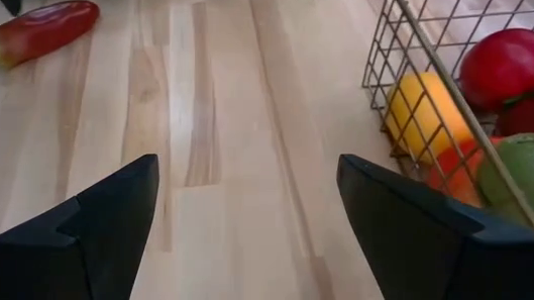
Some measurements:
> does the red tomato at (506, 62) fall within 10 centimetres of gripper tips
no
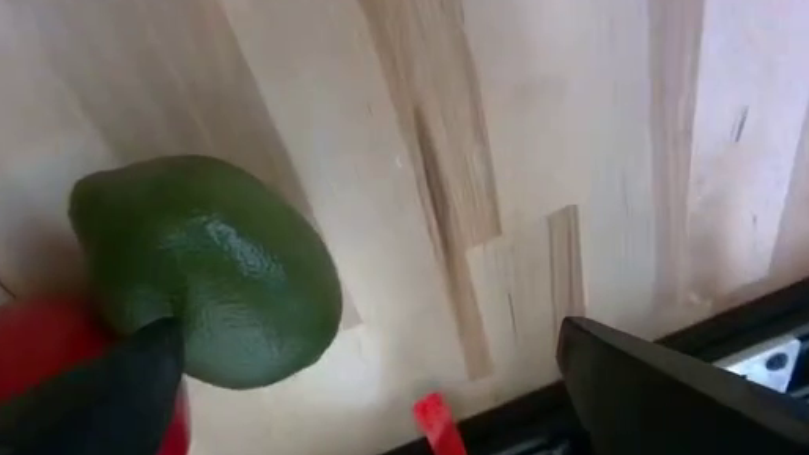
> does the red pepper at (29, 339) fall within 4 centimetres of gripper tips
no
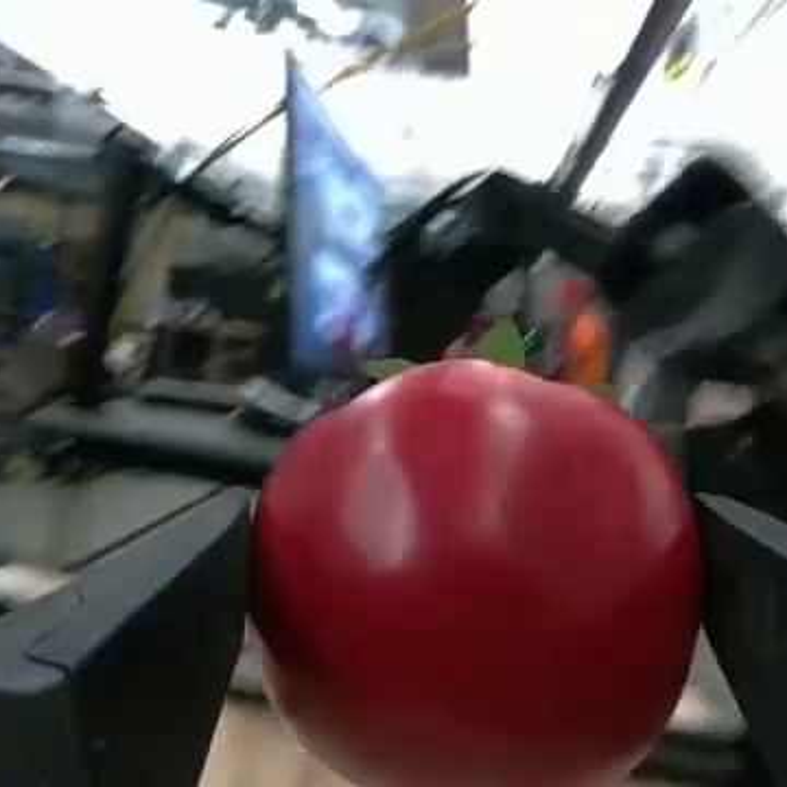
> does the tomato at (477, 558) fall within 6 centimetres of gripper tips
yes
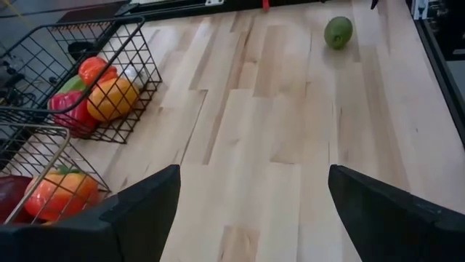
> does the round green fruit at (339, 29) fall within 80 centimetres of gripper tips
yes
